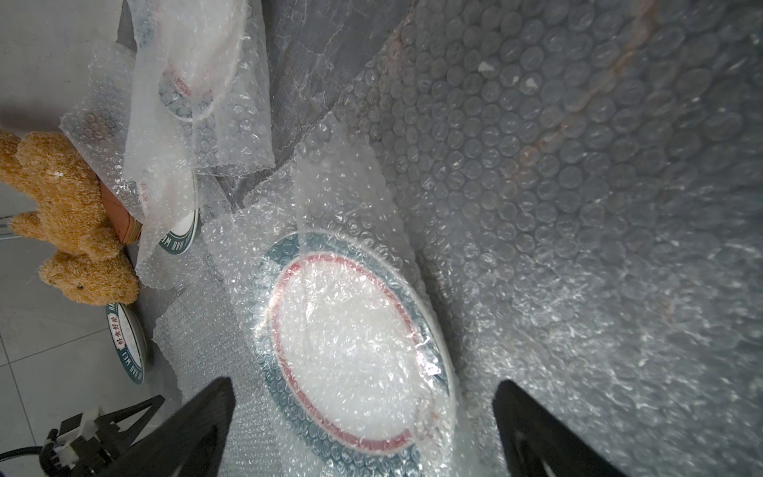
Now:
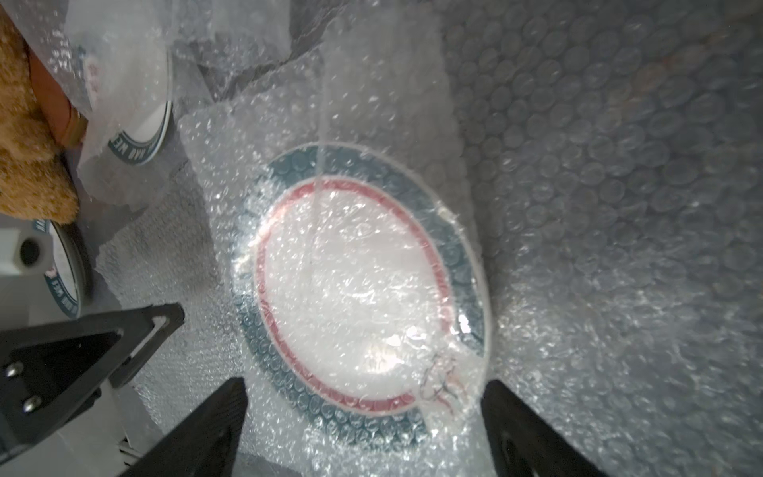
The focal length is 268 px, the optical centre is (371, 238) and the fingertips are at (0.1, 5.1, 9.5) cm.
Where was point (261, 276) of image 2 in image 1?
[275, 338]
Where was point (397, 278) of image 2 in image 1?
[370, 334]
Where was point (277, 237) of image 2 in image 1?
[281, 306]
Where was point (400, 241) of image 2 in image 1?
[368, 303]
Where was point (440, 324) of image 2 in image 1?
[410, 369]
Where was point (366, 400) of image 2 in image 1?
[365, 440]
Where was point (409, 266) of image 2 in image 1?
[377, 323]
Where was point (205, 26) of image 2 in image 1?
[214, 156]
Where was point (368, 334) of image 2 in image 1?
[361, 381]
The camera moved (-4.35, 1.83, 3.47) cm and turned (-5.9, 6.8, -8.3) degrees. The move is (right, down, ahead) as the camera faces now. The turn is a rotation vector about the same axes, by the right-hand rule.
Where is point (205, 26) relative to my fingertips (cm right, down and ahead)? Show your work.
Same point in image 1: (214, 156)
Lens distortion: small, but non-square pixels can throw off triangulation
Depth by eye ≈ 17.8 cm
Right of the camera ≈ -11.0 cm
Down from the camera ≈ -13.2 cm
From the fingertips = (right, down, depth) - fingertips = (-11.0, -13.2, 17.8) - (0.1, 5.1, 9.5) = (-11.1, -18.3, 8.3) cm
If I closed now, would that point be between the fingertips? no
